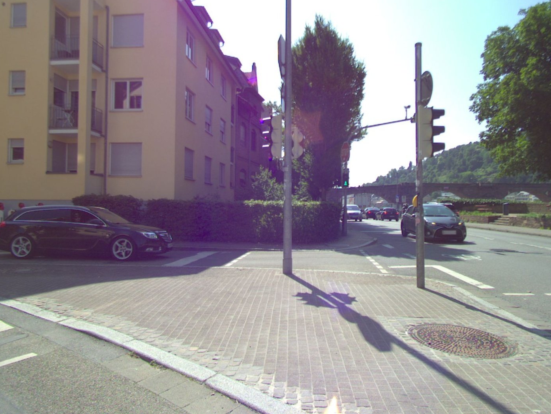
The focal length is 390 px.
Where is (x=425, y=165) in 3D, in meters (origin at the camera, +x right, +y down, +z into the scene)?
(2.61, -0.71, 6.84)

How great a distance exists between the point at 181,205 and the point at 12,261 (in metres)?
6.08

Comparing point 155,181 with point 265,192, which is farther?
point 265,192

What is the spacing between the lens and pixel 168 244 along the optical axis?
11028mm

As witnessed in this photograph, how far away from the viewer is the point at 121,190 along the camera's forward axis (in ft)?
56.2

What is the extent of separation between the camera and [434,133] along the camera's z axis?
21.1ft

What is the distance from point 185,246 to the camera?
14071 mm

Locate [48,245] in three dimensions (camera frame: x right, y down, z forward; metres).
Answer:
(-6.02, 0.99, 10.46)

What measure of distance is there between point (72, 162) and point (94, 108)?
2.52 metres

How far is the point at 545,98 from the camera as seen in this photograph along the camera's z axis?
2482 cm

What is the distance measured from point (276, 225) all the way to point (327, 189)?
5482 mm

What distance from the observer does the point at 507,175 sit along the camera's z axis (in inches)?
1326

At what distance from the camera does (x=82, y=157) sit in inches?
629

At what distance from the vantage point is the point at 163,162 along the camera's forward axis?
55.5 ft

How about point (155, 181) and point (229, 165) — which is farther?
point (229, 165)

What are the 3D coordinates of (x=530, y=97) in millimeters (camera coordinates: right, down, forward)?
(15982, -6694, 24523)

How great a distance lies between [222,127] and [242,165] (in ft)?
18.9

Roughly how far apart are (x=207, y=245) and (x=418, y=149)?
9.32m

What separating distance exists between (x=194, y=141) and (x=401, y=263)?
504 inches

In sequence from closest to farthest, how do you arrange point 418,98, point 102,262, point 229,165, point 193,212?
1. point 418,98
2. point 102,262
3. point 193,212
4. point 229,165

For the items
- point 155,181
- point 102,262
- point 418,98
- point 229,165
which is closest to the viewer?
point 418,98

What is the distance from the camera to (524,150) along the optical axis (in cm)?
3156

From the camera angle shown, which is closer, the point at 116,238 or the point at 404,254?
the point at 116,238
